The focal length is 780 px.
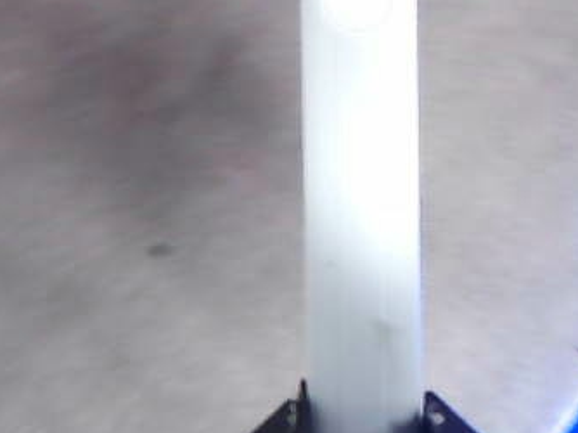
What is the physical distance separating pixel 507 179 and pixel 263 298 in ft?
0.318

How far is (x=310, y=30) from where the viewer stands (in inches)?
4.56

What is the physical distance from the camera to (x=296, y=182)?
284 millimetres

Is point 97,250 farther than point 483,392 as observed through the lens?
Yes

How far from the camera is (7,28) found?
30.6cm

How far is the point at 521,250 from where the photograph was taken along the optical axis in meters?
0.271

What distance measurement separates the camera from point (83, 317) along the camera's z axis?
28.7cm

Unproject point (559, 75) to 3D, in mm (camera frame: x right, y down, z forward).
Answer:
(97, -51, 278)

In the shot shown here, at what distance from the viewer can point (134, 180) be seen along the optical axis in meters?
0.292

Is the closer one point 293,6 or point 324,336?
point 324,336

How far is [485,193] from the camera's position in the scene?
0.904 ft

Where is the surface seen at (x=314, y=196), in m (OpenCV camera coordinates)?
(0.004, -0.003, 0.116)

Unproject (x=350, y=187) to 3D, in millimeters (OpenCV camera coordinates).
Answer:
(9, -4, 113)

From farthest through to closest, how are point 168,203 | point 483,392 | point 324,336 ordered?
point 168,203 → point 483,392 → point 324,336

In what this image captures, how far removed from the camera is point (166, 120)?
293 mm

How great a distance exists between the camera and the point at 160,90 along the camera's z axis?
29.5 centimetres

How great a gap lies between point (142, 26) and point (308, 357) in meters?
0.211

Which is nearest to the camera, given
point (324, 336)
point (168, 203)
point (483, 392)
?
point (324, 336)

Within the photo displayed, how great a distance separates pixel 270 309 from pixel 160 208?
54 millimetres

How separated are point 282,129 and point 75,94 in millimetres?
77

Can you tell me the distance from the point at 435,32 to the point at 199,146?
0.311ft
